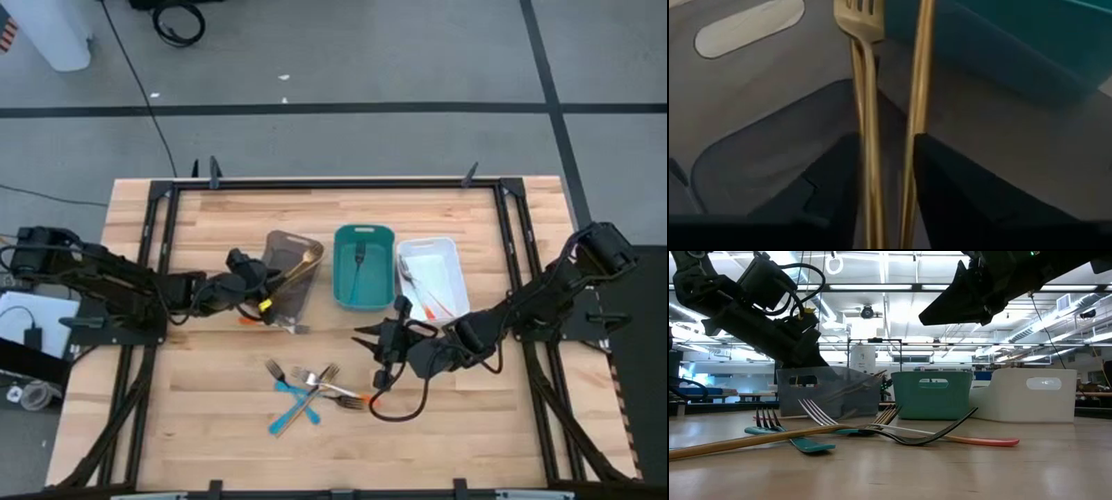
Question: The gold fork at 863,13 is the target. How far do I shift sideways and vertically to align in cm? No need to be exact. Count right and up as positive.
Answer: [-1, +4]

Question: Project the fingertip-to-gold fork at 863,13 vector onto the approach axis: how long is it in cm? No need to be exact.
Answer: 6

